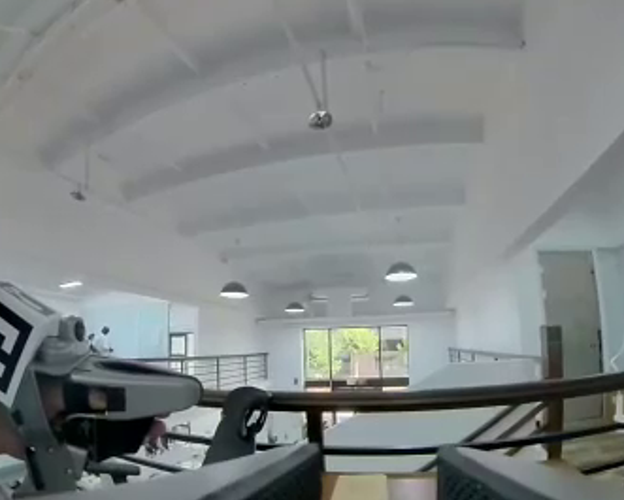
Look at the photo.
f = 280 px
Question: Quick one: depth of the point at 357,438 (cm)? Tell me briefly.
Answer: Along the camera's viewing axis, the point at 357,438 is 215.9 cm out.

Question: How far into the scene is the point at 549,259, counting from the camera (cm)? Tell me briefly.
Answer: The point at 549,259 has a depth from the camera of 293.0 cm.

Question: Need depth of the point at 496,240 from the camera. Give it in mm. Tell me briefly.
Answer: The z-distance from the camera to the point at 496,240 is 2875 mm.

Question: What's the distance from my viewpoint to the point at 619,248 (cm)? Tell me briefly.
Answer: Measured from the camera, the point at 619,248 is 246.2 cm away.

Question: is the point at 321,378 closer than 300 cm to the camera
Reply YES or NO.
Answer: NO

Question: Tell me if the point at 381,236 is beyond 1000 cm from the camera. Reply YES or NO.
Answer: NO

